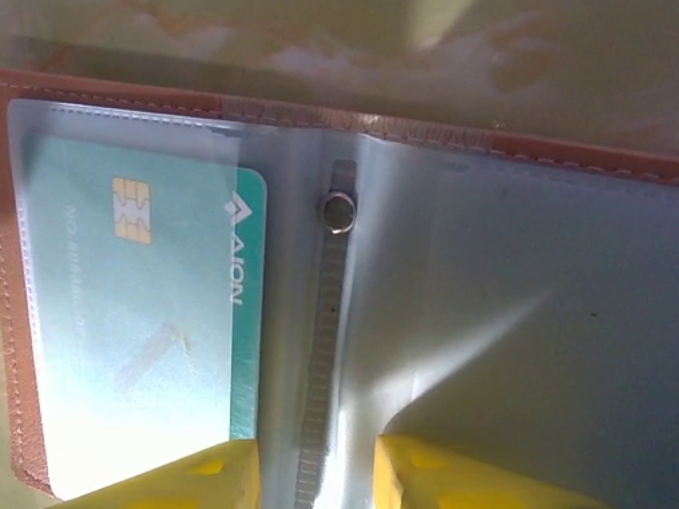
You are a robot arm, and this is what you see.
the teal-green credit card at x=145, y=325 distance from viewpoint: 9.6 cm
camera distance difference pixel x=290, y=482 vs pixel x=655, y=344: 2.7 cm
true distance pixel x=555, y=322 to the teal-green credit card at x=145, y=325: 7.1 cm
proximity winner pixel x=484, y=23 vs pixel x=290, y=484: Pixel x=484, y=23
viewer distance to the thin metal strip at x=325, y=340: 9.1 cm
